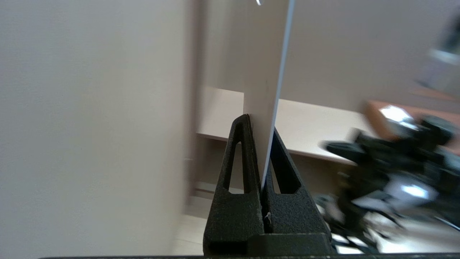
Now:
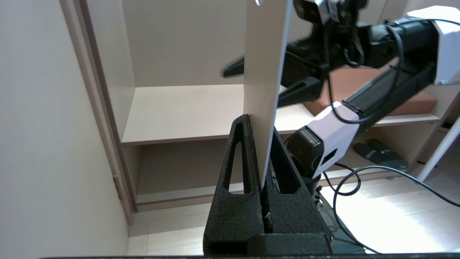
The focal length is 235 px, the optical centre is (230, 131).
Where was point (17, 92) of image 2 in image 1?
[148, 81]
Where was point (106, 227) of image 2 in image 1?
[171, 198]
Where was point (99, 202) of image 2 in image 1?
[172, 176]
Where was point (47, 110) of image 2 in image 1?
[159, 97]
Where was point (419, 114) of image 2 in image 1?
out of view
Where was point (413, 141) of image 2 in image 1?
out of view
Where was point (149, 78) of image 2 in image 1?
[232, 83]
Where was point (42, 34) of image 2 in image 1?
[169, 41]
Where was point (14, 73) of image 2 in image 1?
[149, 68]
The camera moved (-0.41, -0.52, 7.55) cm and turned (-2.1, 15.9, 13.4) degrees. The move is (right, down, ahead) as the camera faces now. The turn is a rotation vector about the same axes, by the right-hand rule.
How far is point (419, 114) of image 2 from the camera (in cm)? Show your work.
In image 1: out of view, so can't triangulate
Depth by eye ≈ 118.0 cm
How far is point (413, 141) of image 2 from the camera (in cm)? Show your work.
In image 1: out of view, so can't triangulate
Depth by eye ≈ 128.3 cm
